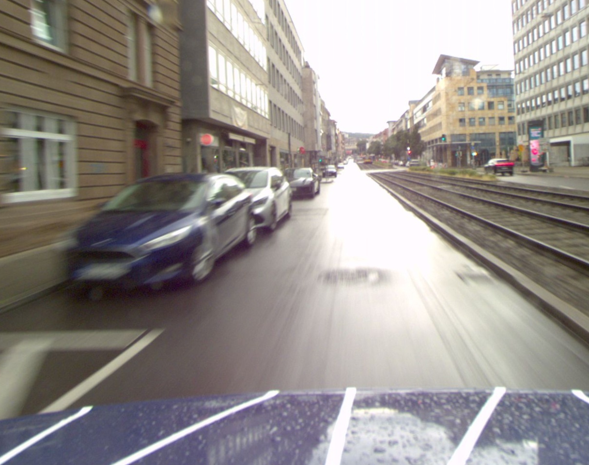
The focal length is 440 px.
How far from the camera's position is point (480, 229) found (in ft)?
32.0

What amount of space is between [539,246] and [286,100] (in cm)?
3537

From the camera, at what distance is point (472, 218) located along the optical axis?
12256 millimetres

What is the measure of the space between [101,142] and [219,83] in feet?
30.5

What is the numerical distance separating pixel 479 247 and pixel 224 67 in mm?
16074

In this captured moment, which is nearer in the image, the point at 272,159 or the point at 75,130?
the point at 75,130

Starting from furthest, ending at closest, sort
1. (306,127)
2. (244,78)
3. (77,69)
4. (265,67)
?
(306,127)
(265,67)
(244,78)
(77,69)

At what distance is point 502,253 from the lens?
7.54 m

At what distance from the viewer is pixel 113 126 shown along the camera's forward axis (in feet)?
38.2

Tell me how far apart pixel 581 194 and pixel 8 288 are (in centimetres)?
1805

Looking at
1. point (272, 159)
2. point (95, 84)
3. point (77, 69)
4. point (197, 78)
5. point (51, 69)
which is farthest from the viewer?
point (272, 159)

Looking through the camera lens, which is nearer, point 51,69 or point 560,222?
point 51,69

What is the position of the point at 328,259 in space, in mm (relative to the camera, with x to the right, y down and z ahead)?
(656, 446, 7833)

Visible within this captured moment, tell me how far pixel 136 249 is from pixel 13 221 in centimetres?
441

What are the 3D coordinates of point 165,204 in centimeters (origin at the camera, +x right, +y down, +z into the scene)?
(-217, -54, 805)

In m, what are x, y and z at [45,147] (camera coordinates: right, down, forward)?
(-4.97, -1.80, 9.58)

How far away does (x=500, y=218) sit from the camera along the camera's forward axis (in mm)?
12033

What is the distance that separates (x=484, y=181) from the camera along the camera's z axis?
2704 centimetres

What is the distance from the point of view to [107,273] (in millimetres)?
5515

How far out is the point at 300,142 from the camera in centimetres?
5112

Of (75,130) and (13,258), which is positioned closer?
(13,258)

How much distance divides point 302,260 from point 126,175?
654cm

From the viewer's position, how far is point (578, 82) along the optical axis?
46.5 meters
